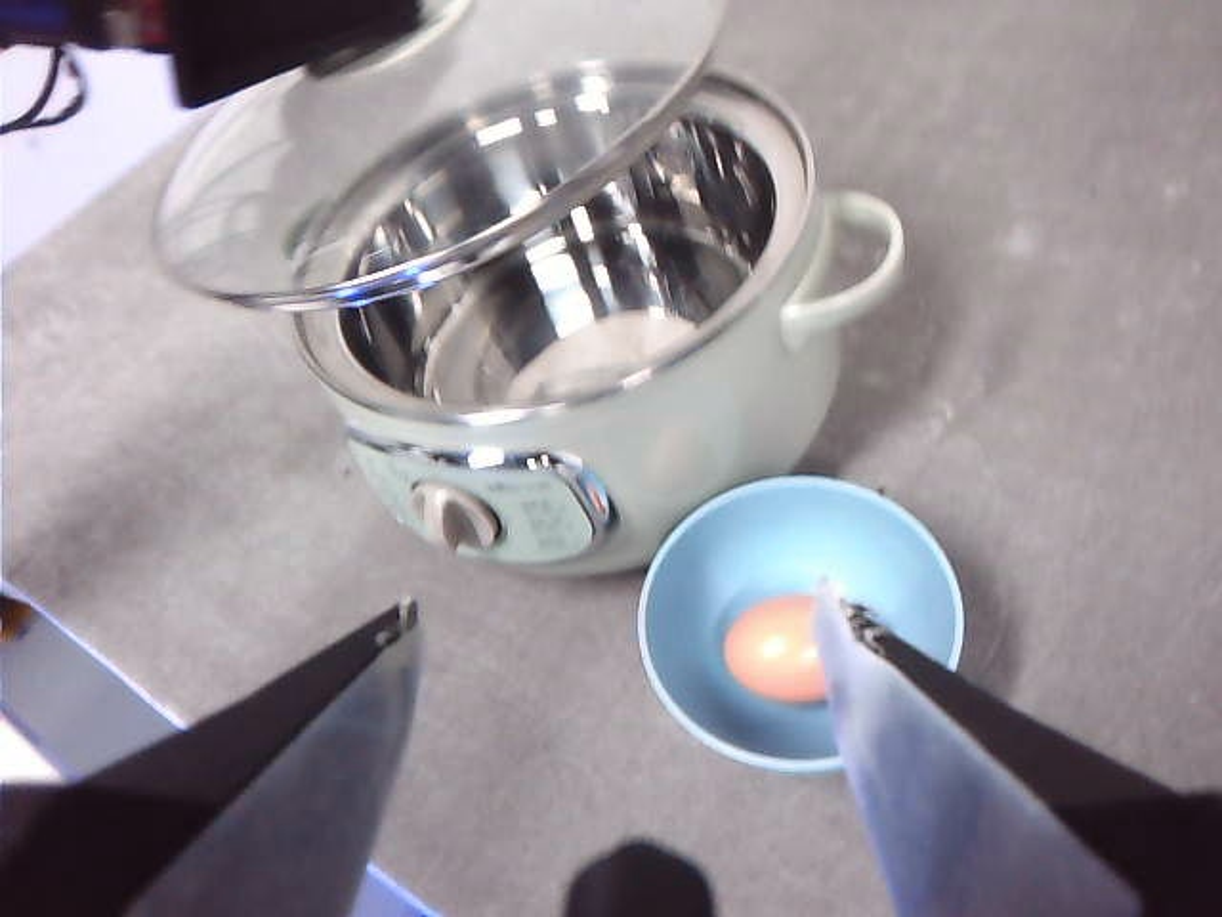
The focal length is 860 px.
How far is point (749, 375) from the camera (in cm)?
33.6
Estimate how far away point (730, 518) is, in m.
0.36
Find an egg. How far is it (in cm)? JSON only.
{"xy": [778, 648], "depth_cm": 33.7}
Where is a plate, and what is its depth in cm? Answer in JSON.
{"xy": [860, 554], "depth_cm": 36.2}
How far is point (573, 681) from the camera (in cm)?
38.8
